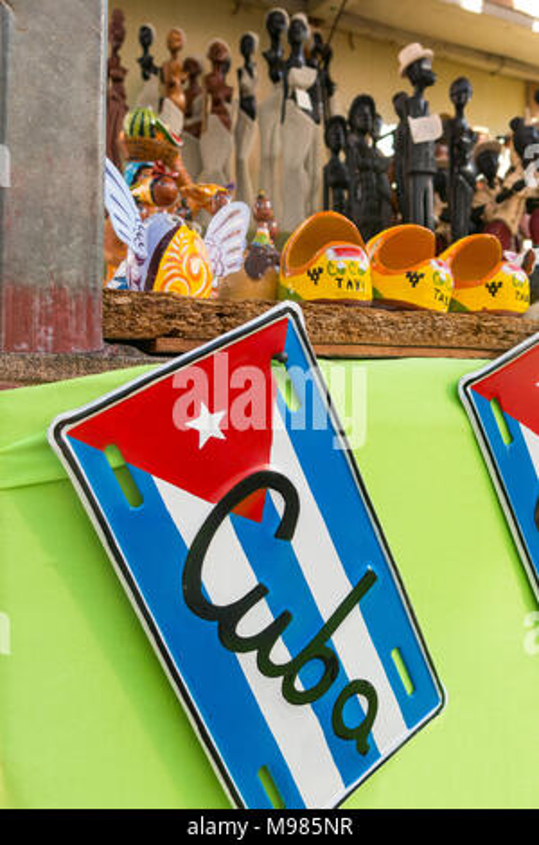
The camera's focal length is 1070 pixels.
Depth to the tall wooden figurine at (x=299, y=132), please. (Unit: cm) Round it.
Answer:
162cm.
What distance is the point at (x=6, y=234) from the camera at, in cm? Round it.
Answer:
76cm.
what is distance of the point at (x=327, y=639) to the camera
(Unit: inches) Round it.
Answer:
31in.
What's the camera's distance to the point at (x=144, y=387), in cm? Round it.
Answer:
73cm.
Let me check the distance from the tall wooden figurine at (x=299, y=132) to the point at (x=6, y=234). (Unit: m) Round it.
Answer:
0.93m.
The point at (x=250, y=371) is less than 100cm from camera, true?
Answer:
Yes.
